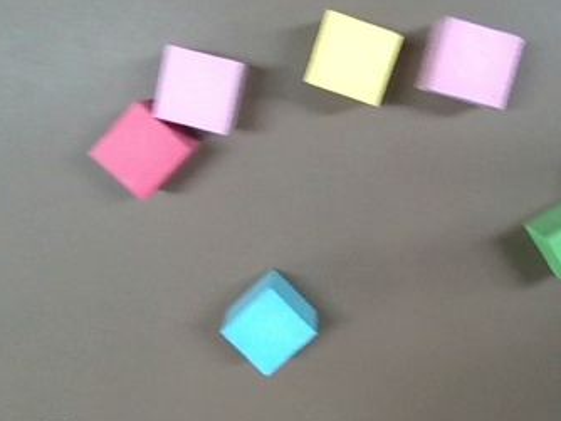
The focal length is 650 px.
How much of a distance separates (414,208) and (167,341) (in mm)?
272

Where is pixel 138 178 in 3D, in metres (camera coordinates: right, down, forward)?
(-0.119, -0.027, 0.554)

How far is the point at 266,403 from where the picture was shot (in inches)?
25.59

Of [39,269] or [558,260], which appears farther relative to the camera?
[39,269]

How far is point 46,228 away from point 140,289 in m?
0.105

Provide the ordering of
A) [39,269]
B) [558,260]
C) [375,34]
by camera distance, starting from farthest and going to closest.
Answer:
[39,269]
[558,260]
[375,34]

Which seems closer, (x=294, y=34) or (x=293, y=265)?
(x=294, y=34)

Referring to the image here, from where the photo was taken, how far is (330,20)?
51.9 centimetres

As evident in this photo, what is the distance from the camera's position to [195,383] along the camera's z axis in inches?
25.53

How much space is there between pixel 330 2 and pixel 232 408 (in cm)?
40.1

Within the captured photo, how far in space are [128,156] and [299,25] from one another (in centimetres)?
19.0

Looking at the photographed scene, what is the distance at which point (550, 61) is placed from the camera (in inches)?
22.86

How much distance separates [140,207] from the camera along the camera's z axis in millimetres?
618

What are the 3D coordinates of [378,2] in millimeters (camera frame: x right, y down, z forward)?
(88, -185, 577)

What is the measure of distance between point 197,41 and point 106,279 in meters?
0.241

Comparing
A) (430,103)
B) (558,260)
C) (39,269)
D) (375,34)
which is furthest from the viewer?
(39,269)

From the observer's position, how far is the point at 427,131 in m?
0.596

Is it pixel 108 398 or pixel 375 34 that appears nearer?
pixel 375 34

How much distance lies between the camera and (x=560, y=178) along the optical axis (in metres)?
0.600

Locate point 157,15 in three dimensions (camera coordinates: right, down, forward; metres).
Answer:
(-0.109, -0.173, 0.585)

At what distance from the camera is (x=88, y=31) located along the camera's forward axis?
23.21 inches

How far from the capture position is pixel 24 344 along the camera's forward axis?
0.647 meters

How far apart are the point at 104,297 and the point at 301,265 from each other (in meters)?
0.192
